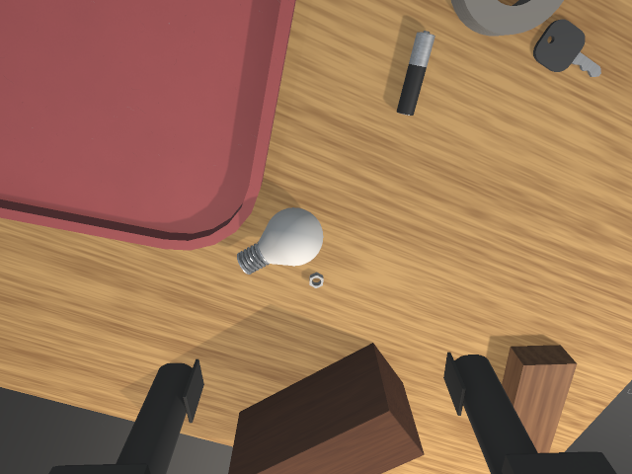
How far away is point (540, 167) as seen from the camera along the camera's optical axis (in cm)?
26.7

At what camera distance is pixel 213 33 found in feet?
0.744

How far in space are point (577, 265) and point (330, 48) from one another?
23.2cm

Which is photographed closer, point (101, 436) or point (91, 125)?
point (91, 125)

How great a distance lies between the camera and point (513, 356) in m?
0.323

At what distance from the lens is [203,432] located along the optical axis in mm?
358

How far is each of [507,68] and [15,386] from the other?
430mm

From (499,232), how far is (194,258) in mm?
215

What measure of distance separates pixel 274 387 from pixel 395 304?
0.124m

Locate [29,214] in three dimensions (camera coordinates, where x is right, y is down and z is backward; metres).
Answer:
(-0.180, -0.014, -0.256)

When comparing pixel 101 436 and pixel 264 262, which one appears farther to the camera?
pixel 101 436

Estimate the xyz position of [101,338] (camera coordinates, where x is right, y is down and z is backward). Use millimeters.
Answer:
(-166, 78, -314)

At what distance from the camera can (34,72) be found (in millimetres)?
233

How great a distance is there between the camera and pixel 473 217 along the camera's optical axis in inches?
11.03

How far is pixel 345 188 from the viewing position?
26.9cm

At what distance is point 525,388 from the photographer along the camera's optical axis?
0.317 meters

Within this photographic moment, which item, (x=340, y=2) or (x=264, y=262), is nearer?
(x=340, y=2)
